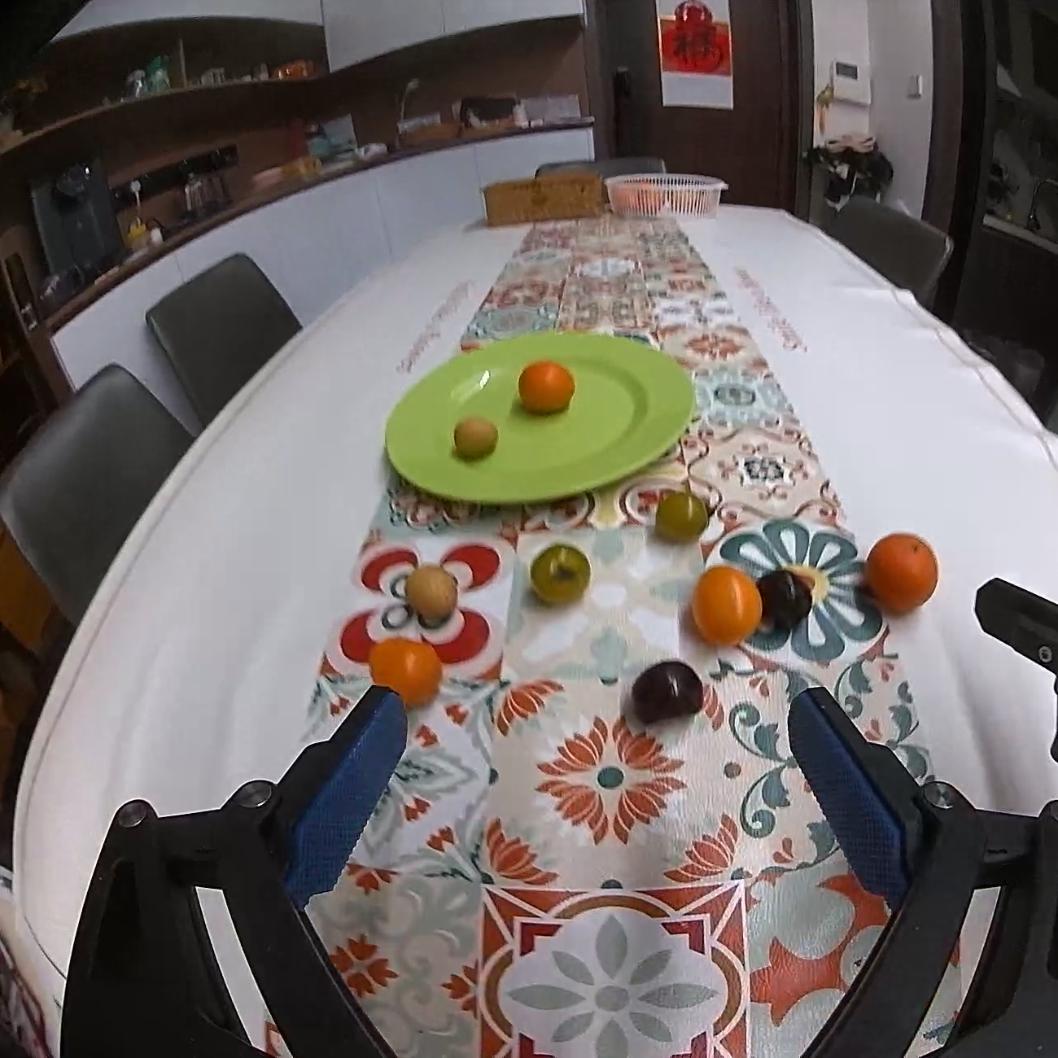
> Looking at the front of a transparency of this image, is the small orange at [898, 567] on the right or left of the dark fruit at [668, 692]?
Right
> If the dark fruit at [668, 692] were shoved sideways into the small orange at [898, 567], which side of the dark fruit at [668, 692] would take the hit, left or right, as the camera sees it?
Right
